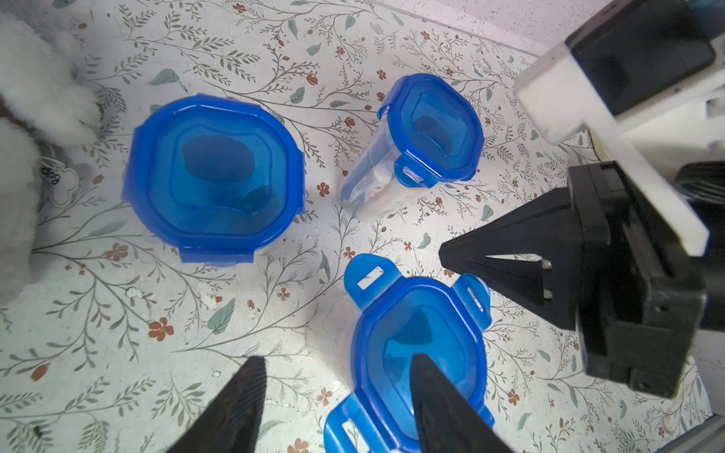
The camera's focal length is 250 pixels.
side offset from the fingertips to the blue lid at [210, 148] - 76 mm left
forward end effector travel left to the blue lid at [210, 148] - 83 mm
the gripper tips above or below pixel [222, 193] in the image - below
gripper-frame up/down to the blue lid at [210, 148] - 59 mm up
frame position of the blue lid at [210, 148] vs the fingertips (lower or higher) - higher
